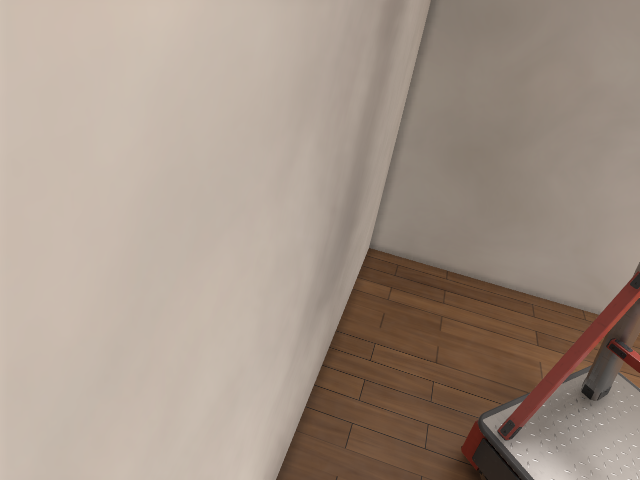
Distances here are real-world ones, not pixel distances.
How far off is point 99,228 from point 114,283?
40 millimetres

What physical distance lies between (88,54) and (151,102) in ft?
0.17

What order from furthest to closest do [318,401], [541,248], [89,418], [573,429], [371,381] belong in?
1. [541,248]
2. [371,381]
3. [318,401]
4. [573,429]
5. [89,418]

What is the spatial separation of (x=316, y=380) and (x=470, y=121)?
112.8cm

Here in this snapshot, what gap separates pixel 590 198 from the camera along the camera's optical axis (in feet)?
6.20

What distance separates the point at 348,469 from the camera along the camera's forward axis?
1333 millimetres

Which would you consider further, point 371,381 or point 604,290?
point 604,290

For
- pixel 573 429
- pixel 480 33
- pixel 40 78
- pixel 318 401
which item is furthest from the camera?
pixel 480 33

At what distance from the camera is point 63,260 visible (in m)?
0.22

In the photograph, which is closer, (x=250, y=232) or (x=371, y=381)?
(x=250, y=232)

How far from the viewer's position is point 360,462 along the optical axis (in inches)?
53.40

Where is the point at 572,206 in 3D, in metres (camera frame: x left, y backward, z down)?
(-0.998, -1.925, -0.132)

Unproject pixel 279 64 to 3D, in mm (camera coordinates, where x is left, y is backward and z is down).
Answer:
(34, -414, -149)

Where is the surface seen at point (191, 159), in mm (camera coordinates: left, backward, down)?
(81, -308, -51)

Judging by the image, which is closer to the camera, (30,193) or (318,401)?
(30,193)

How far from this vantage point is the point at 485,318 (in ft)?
6.49

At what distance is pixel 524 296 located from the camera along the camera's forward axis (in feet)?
7.05

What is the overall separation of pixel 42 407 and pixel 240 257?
0.798 ft

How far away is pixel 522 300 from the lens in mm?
2121

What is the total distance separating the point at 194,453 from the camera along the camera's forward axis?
0.50m

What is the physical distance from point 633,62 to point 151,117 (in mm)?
1869

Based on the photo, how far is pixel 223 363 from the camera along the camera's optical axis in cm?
50.5

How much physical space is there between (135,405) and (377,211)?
1.87 m
